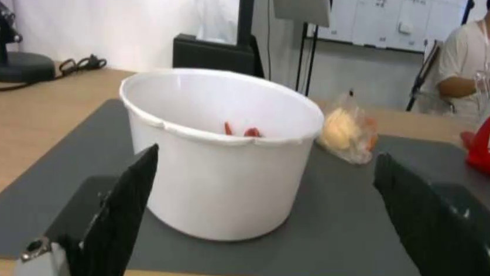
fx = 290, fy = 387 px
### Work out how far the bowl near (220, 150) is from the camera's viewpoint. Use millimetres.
247 millimetres

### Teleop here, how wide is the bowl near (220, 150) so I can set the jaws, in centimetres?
17.8 centimetres

